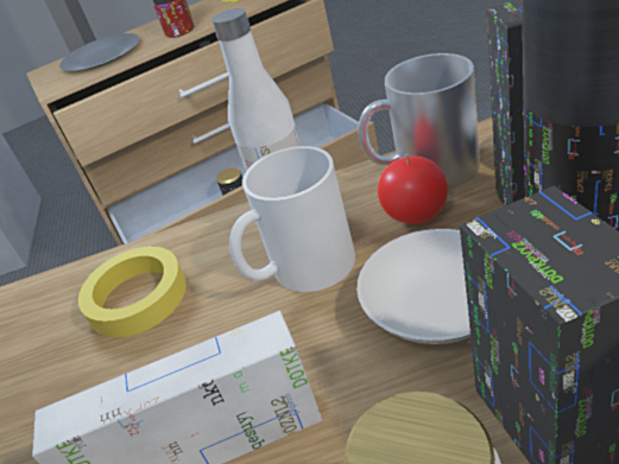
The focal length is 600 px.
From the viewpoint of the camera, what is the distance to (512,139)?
0.516 meters

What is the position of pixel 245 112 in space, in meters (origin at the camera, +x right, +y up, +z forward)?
(-0.058, 0.109, 0.540)

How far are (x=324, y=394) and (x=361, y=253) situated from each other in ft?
0.532

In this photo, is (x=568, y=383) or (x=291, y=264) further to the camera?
(x=291, y=264)

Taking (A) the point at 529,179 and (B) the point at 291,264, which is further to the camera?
(B) the point at 291,264

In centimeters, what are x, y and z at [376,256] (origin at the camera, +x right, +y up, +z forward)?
(5.8, -2.2, 53.0)

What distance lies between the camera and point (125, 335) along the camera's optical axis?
1.863 ft

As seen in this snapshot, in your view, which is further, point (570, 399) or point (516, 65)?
point (516, 65)

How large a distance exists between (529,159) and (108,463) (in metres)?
0.368

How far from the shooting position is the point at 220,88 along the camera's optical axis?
5.043ft

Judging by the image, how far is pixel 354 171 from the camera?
0.698 metres

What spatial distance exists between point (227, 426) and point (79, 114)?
1163 millimetres

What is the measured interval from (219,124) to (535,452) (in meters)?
1.413

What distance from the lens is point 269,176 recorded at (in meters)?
0.563

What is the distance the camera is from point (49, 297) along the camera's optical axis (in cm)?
64.5

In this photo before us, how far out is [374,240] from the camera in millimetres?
596

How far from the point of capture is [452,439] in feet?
0.982
